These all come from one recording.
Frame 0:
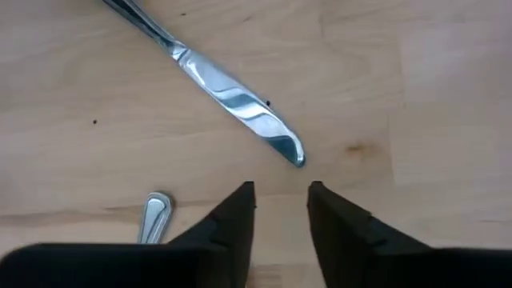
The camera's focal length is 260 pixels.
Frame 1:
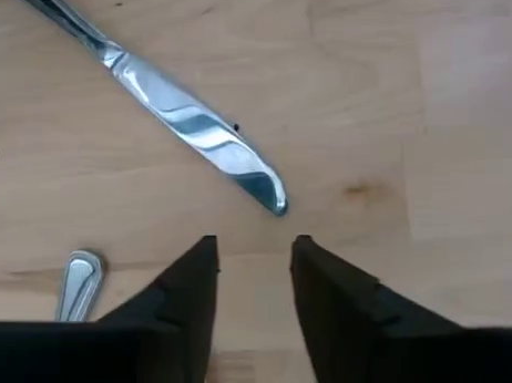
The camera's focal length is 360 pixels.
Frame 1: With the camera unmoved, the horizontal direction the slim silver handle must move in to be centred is right.
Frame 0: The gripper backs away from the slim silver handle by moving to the right.
